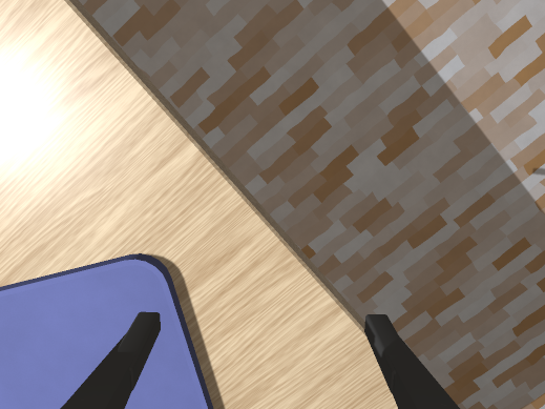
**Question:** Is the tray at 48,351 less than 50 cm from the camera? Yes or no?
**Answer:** yes

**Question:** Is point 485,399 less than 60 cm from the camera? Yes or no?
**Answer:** no

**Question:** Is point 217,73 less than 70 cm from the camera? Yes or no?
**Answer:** no

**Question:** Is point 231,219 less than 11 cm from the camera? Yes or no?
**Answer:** no

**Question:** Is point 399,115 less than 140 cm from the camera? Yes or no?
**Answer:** yes

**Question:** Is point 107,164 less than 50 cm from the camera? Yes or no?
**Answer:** yes

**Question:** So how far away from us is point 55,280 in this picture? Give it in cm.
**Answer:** Point 55,280 sits about 27.2 cm away.

